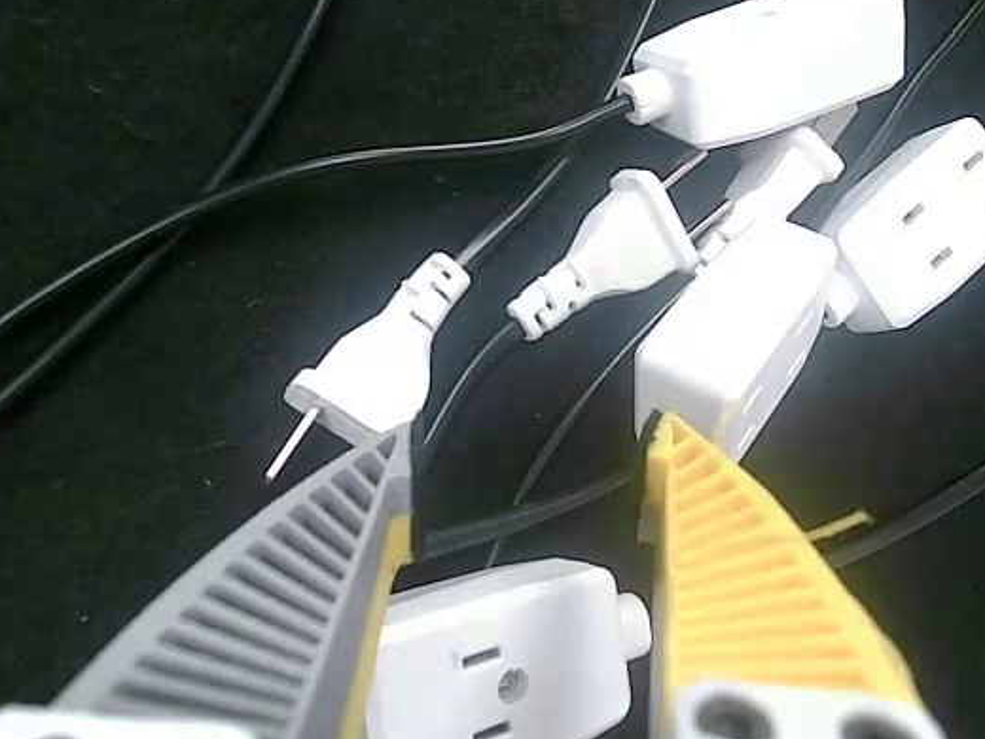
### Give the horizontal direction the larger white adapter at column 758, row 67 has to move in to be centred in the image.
Left.

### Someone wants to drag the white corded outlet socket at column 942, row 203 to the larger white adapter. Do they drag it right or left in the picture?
Left.

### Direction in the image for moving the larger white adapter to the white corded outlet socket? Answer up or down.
Down.

